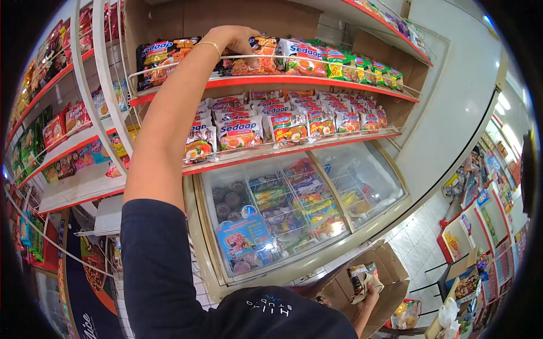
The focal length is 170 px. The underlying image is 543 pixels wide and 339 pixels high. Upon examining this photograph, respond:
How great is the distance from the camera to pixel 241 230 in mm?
577

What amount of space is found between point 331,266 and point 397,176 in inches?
36.44

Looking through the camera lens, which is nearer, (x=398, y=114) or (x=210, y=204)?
(x=210, y=204)

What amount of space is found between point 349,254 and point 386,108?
1270mm

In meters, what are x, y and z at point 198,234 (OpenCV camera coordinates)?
(-0.237, 0.200, 0.515)

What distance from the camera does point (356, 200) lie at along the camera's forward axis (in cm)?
94.2

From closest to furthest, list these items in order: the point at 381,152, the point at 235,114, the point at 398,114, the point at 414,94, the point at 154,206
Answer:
the point at 154,206, the point at 235,114, the point at 414,94, the point at 398,114, the point at 381,152

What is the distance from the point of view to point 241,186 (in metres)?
0.96

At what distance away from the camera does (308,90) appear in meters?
0.73

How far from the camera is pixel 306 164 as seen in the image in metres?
1.03

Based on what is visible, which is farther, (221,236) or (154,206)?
(221,236)

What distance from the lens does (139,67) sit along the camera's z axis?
0.24 meters

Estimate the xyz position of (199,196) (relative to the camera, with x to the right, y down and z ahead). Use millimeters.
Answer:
(-256, 83, 593)

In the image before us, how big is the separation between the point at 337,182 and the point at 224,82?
91.1 centimetres

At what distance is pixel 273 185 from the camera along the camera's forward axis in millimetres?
1001

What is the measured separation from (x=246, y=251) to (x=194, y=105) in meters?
0.49

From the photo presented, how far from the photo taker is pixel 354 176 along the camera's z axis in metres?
1.04

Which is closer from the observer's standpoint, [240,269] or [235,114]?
[235,114]

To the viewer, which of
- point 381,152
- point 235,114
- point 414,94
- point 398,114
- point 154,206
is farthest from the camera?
point 381,152

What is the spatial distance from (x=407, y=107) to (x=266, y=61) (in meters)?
0.93

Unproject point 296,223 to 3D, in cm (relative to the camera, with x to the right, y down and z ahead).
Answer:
(13.8, 25.9, 85.9)

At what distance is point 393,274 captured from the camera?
0.55m

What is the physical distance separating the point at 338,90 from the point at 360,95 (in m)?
0.18
